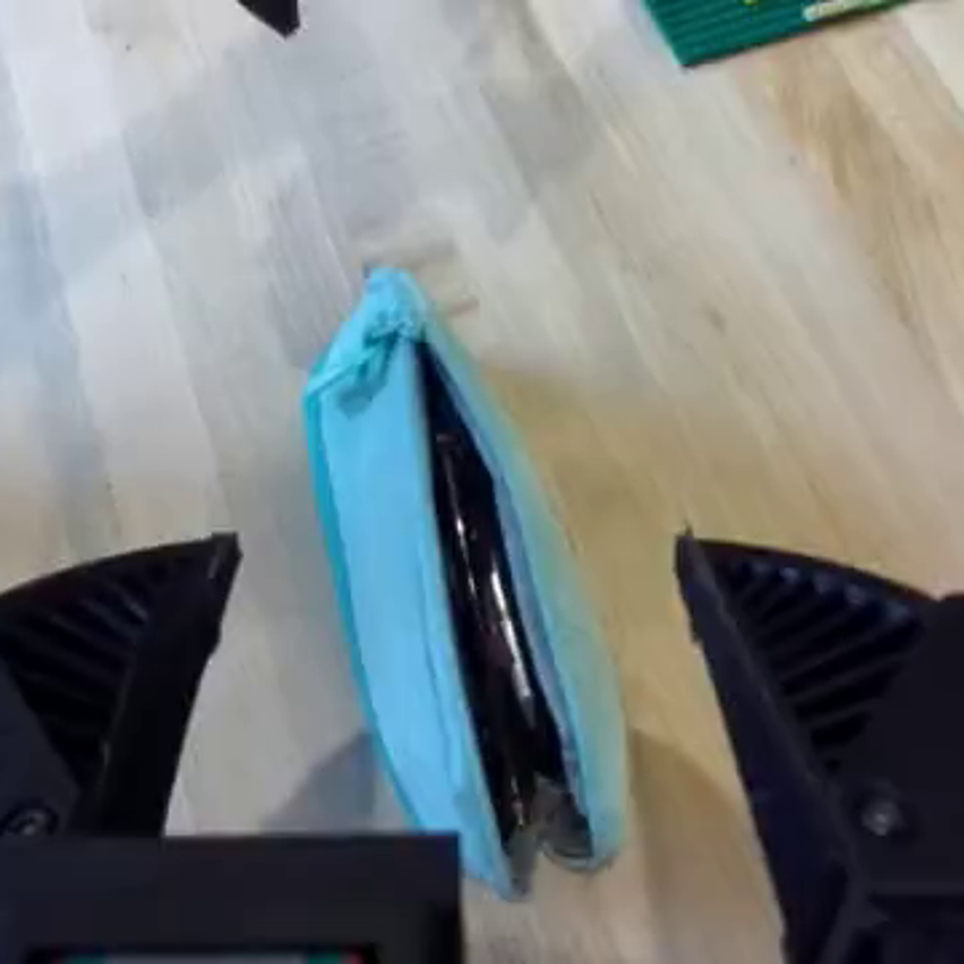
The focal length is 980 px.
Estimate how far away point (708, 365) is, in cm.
44.6
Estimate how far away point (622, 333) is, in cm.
45.4
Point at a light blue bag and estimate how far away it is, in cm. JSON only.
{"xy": [368, 440], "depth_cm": 35.8}
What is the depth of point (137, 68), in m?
0.515
